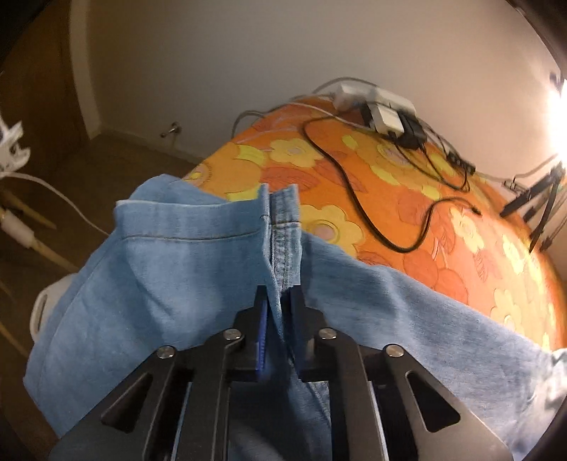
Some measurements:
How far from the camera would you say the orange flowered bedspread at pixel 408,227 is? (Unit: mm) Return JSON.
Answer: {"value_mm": 183}
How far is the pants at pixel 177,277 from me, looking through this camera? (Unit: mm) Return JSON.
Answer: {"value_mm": 117}
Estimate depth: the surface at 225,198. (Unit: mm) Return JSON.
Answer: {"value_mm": 180}
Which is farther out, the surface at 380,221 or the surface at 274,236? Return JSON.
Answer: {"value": "surface at 380,221"}
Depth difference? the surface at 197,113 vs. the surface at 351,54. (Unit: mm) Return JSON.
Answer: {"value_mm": 273}
